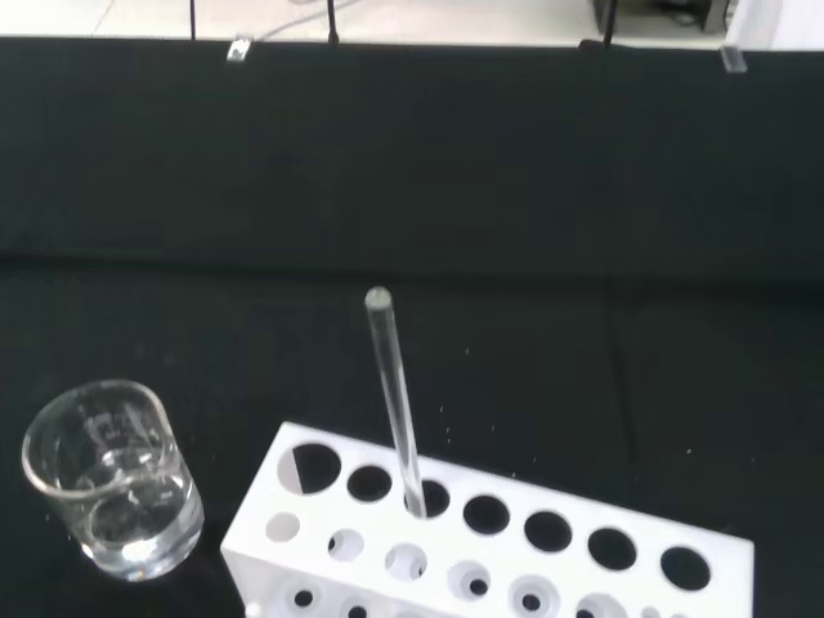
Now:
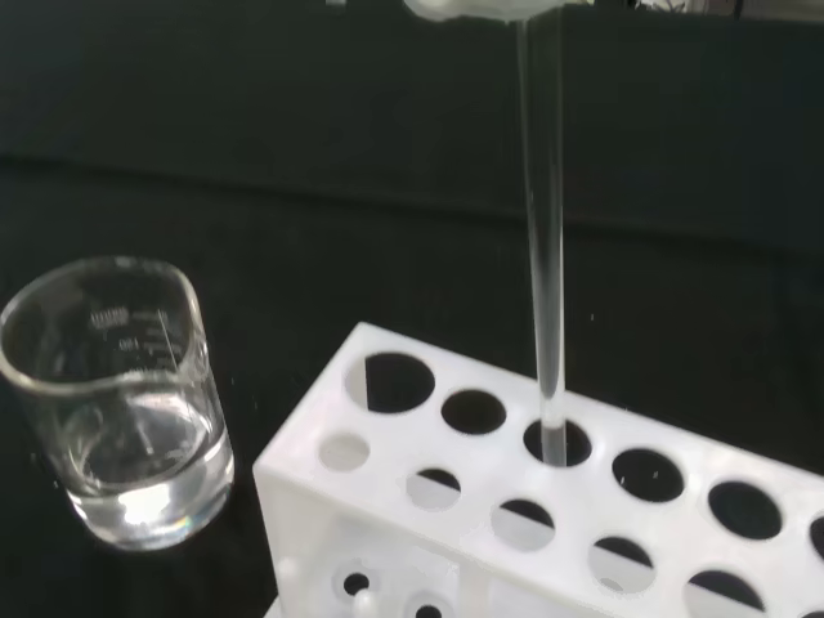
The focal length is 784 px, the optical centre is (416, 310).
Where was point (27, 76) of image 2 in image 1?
out of view
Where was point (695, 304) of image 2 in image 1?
[544, 335]
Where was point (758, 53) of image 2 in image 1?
[607, 86]
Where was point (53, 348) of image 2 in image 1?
[60, 450]
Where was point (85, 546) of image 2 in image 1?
[99, 582]
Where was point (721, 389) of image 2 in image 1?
[560, 406]
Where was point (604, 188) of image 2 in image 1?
[477, 234]
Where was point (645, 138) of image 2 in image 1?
[511, 182]
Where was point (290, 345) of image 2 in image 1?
[234, 402]
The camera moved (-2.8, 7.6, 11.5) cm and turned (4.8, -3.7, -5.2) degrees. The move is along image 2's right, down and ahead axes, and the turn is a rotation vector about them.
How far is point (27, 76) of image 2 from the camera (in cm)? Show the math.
Match in image 1: out of view, so can't triangulate
Depth by eye ~ 60.1 cm
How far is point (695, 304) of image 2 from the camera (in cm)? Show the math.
Match in image 1: (544, 335)
Lens distortion: small
With the camera's turn undone = (544, 335) rotated by (-4.8, 3.7, 5.2) degrees = (592, 416)
Disparity in y = 416 - 304 = 112 px
Pixels from centre = 416 - 310 = 106 px
Depth = (focal length * move down - pixels from centre * move ahead) / disparity = (784 * 7.6 - 106 * 11.5) / 112 = (5958.4 - 1219) / 112 = 4739.4 / 112 = 42.3 cm
